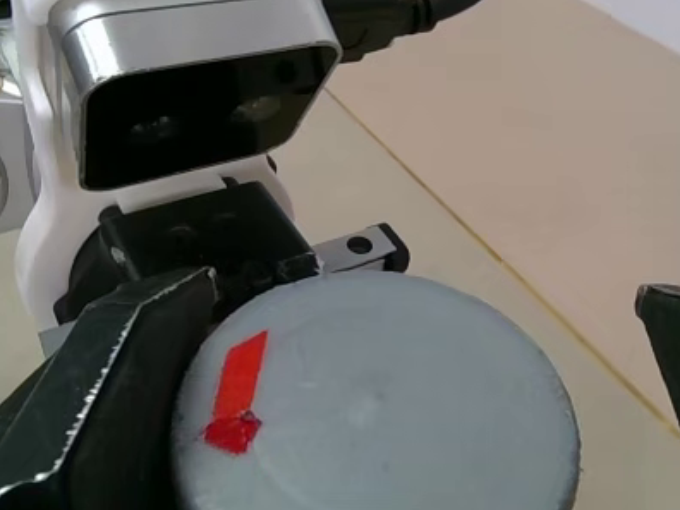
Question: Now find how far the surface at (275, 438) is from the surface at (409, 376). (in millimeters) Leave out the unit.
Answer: 17

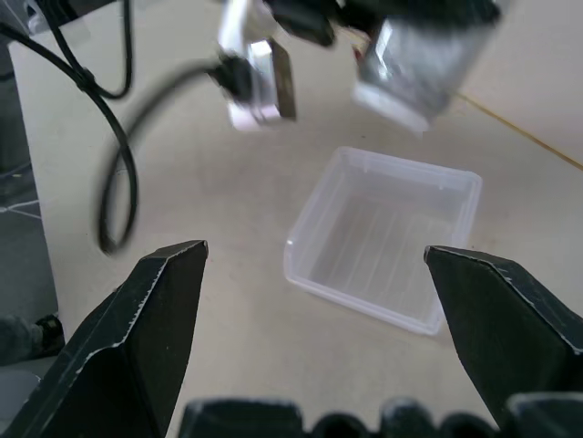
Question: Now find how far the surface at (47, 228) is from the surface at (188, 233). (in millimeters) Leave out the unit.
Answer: 142

